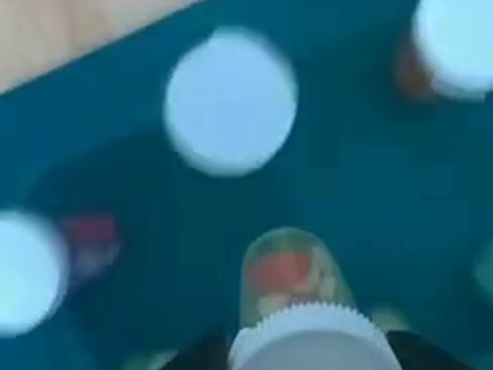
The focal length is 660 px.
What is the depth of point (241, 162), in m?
0.135
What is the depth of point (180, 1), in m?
0.194
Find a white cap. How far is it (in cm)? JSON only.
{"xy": [231, 89], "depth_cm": 13.1}
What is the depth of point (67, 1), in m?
0.198
